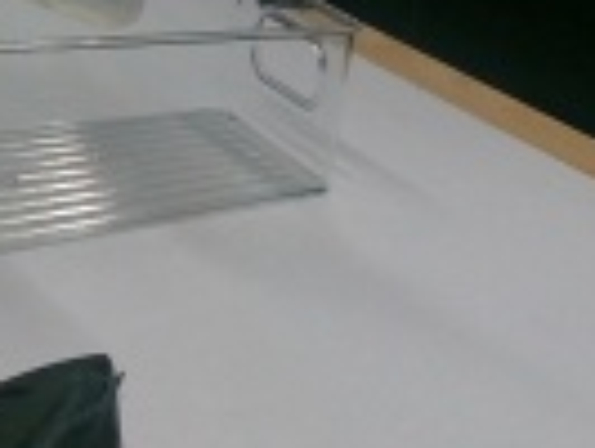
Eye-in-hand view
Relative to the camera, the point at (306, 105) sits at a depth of 42.4 cm.
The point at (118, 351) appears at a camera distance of 30.9 cm.
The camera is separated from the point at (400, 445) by 28.4 cm.
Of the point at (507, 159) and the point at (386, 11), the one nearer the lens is the point at (507, 159).
